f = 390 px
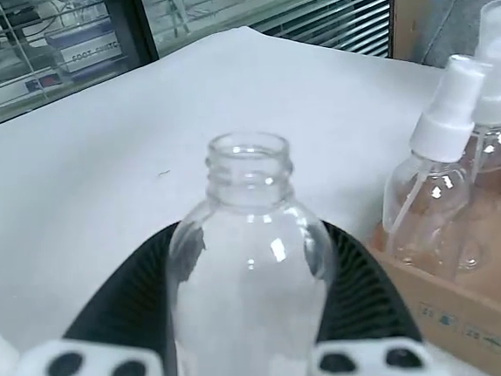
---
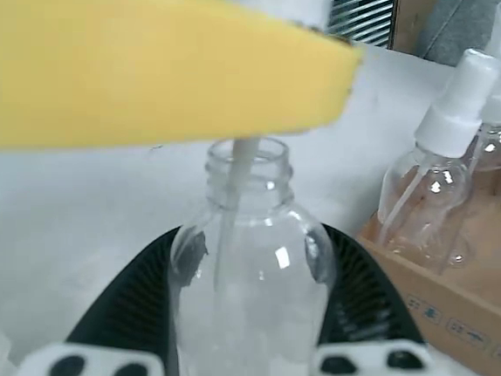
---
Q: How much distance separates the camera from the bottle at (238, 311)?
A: 10.6 cm
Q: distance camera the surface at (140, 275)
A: 10.4 cm
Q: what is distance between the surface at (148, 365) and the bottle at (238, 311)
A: 3.5 cm
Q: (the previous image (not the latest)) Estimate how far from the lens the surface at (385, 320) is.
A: 8.7 cm
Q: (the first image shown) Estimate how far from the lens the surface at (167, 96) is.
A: 66.1 cm
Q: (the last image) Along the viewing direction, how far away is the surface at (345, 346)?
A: 8.0 cm
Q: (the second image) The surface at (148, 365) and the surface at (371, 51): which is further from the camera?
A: the surface at (371, 51)
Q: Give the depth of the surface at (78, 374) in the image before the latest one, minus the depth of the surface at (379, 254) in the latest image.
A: -13.9 cm
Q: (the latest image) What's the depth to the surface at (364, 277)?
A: 10.1 cm
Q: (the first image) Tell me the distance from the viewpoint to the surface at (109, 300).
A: 9.4 cm
